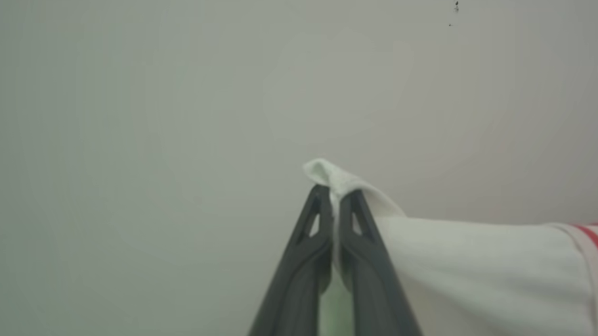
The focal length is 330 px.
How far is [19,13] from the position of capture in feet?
1.281

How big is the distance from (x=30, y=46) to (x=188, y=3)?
185 mm

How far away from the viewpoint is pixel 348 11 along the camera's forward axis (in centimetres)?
39.6

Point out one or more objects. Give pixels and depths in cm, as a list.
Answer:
- pale wall (187, 72): 41.5 cm

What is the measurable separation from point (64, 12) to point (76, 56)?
1.85 inches

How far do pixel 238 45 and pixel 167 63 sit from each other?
85 mm

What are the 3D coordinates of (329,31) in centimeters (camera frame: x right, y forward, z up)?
(3.7, 40.6, 16.9)

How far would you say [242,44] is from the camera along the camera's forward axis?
1.322 feet

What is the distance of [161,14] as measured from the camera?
389 millimetres

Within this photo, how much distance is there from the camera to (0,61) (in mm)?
407

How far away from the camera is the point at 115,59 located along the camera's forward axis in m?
0.406

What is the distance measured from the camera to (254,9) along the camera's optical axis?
39.0 centimetres

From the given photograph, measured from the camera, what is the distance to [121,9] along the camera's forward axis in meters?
0.388

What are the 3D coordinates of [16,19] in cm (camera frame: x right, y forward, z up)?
(-31.1, 39.3, 16.4)
